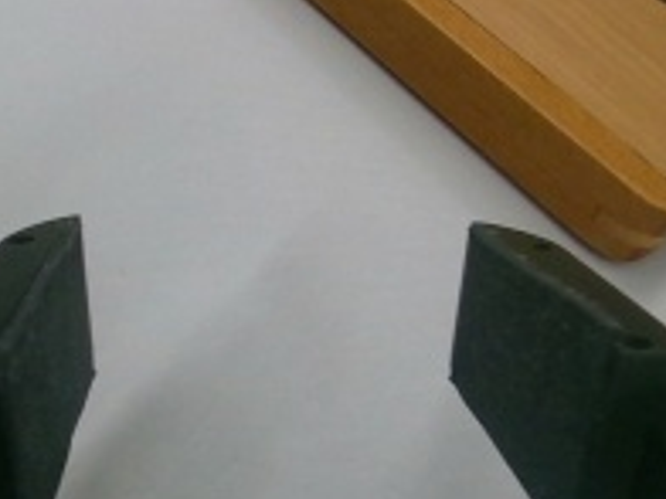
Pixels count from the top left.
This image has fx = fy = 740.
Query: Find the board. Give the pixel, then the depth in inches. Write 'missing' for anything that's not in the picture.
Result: (592,42), 7.0 inches
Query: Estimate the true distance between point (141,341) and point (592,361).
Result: about 3.3 inches
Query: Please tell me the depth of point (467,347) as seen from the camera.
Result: about 4.3 inches
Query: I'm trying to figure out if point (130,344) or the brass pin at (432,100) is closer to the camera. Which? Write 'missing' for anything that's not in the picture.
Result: missing
